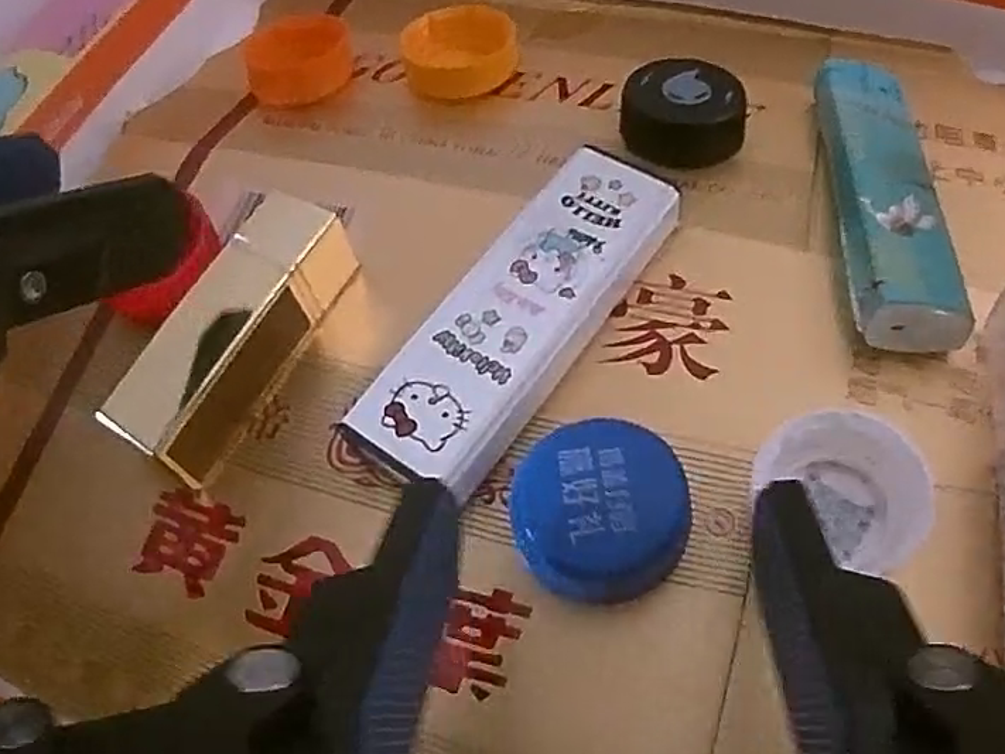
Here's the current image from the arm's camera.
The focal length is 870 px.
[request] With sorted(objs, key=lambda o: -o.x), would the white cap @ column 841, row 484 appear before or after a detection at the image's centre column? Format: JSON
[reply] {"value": "before"}
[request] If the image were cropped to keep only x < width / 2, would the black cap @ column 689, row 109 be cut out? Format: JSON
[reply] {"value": "yes"}
